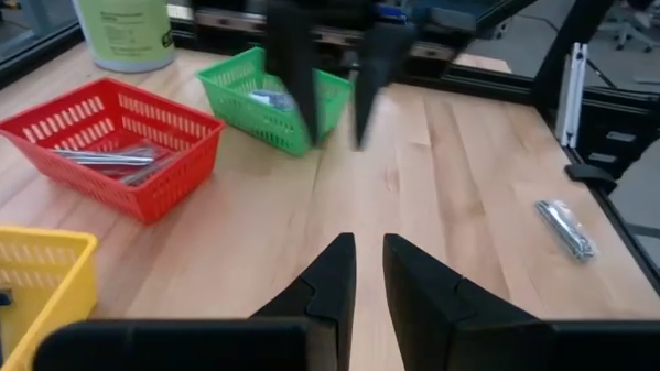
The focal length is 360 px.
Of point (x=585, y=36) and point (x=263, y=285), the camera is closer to point (x=263, y=285).
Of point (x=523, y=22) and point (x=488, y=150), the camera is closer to point (x=488, y=150).
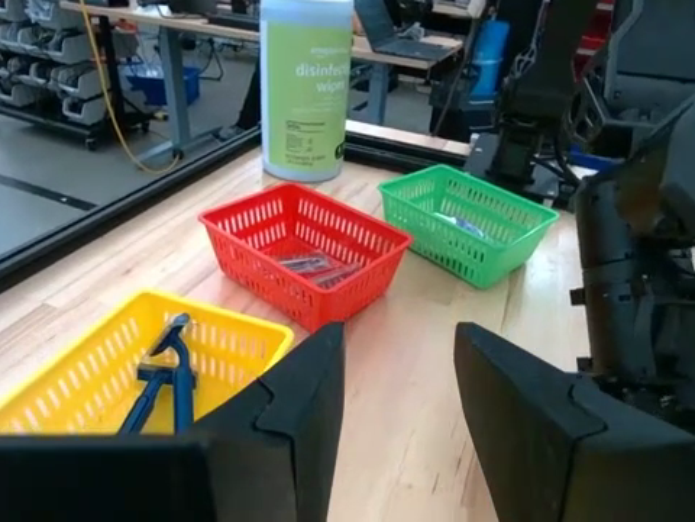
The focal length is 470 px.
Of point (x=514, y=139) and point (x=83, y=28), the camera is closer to point (x=514, y=139).
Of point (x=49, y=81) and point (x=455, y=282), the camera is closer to point (x=455, y=282).
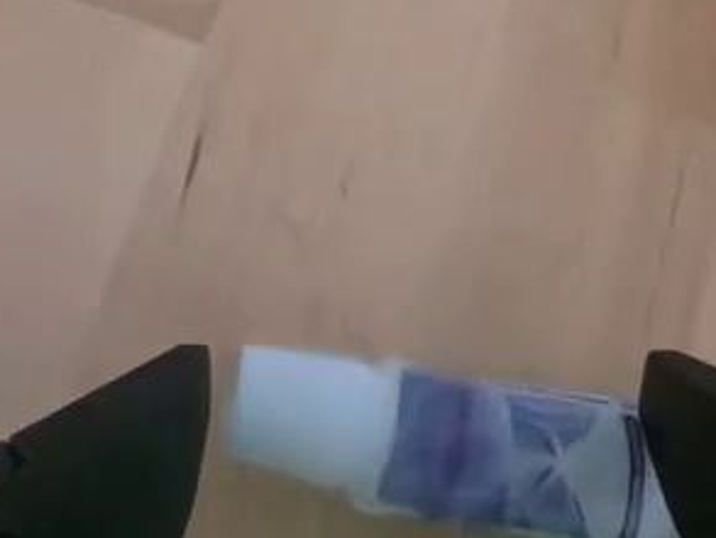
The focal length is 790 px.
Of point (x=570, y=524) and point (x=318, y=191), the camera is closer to point (x=570, y=524).
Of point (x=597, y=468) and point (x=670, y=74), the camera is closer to point (x=597, y=468).
